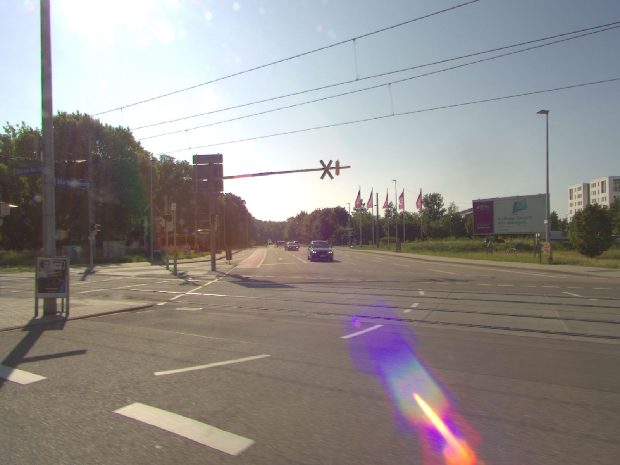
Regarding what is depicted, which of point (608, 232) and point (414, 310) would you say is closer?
point (414, 310)

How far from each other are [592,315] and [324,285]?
8.26 m

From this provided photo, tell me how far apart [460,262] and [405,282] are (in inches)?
587

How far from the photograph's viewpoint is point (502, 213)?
143ft

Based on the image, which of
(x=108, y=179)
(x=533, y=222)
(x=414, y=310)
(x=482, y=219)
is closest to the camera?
(x=414, y=310)

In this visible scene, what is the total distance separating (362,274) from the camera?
1859 centimetres

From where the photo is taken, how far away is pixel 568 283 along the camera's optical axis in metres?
14.1

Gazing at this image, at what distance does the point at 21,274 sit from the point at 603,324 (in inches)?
993

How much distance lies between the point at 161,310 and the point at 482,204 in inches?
1716

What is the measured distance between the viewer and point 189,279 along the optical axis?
17.4 m

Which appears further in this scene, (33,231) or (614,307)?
(33,231)

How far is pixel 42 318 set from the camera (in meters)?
7.95

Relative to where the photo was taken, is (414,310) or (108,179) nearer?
(414,310)

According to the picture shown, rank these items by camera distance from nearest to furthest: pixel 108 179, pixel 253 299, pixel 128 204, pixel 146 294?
pixel 253 299 → pixel 146 294 → pixel 108 179 → pixel 128 204

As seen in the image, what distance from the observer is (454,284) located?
46.8ft

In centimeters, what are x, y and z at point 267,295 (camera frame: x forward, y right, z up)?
(1201, -135, -190)

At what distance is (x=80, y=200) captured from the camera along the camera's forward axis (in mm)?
51040

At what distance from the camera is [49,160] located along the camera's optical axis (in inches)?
337

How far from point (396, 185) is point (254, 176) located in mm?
29487

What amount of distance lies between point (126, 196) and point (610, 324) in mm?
52271

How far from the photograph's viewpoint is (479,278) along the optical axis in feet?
53.9

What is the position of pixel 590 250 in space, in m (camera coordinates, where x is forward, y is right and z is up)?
(61.35, 45.10, -2.82)

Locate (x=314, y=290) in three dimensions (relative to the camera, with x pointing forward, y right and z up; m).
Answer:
(13.09, 0.15, -1.91)
